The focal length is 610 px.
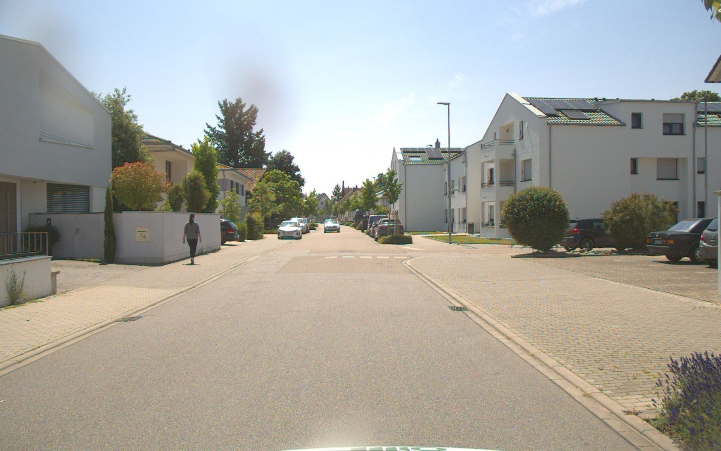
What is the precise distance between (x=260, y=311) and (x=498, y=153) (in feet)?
116

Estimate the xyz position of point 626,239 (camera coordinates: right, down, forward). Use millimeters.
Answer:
(10417, 657, 24275)

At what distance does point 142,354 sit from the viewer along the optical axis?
7.25m

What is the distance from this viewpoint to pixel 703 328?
8185mm

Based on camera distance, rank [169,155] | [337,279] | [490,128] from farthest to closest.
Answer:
[490,128] → [169,155] → [337,279]

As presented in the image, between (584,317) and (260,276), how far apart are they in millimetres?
10015

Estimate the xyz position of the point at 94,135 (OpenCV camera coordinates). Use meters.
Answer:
(-11.57, -3.48, 25.79)

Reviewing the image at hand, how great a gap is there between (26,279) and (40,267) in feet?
2.52

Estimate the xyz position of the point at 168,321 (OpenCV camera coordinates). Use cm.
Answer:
(-316, 152, 967)

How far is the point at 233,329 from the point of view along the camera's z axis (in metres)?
8.76

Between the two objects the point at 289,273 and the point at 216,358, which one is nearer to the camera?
the point at 216,358

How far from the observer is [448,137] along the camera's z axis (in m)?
36.2

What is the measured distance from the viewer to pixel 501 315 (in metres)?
9.77

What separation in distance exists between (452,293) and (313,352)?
623 centimetres

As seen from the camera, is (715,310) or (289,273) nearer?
(715,310)

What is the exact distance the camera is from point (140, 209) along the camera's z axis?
24530 mm

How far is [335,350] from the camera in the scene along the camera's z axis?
7.25 m

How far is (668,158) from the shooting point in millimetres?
42062

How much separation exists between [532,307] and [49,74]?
1937cm

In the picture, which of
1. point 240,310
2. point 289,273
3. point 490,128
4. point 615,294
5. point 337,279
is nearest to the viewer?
point 240,310

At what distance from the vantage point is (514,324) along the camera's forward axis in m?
9.03

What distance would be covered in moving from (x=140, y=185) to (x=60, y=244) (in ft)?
13.2

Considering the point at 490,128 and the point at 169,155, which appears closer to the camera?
the point at 169,155
